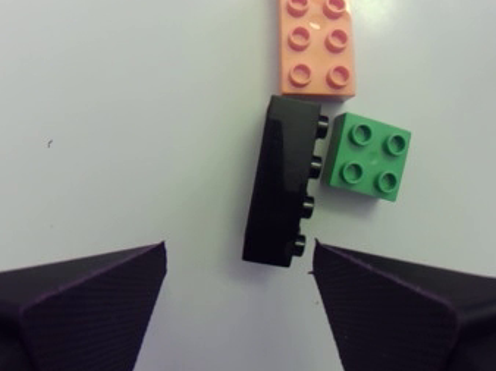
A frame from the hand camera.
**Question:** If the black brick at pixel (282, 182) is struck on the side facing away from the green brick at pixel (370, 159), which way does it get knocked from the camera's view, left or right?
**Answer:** Right

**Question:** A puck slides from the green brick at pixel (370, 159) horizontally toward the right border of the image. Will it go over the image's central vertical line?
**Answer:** No

